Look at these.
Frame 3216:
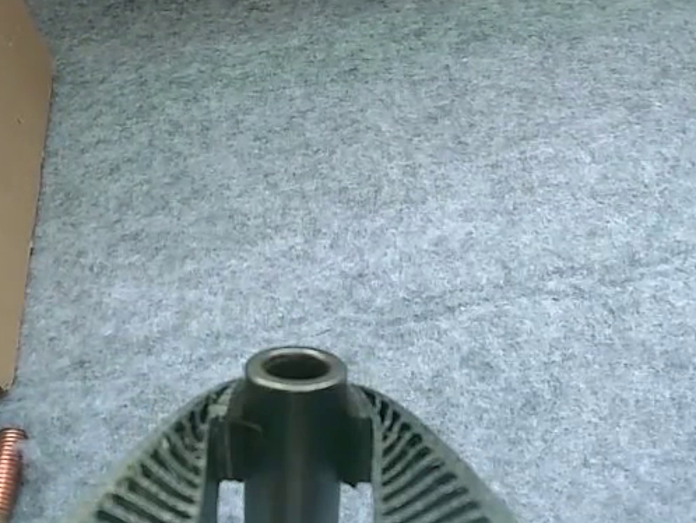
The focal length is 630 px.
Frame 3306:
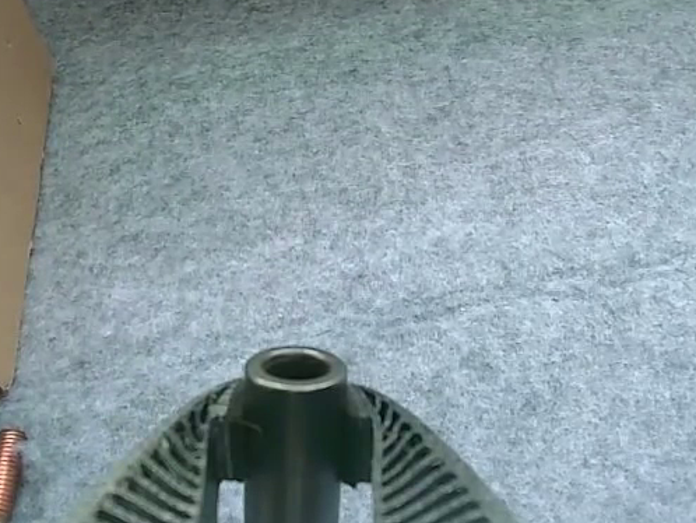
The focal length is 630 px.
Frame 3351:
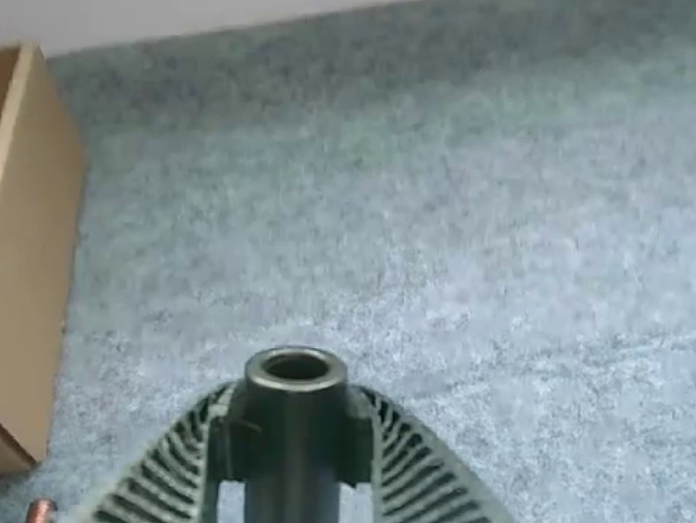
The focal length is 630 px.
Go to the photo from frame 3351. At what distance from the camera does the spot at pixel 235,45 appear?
Around 0.415 metres
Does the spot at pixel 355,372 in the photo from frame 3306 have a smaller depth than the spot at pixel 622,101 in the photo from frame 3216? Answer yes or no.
Yes
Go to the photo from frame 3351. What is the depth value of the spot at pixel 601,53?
Around 0.380 metres
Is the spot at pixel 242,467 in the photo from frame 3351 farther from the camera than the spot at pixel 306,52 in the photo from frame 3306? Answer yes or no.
No
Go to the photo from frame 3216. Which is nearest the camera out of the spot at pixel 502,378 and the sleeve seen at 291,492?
The sleeve seen at 291,492
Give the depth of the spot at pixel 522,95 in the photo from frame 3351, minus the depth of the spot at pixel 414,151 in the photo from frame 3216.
0.089 metres
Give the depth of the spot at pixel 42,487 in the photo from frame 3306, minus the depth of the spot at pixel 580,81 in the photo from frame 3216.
-0.093 metres
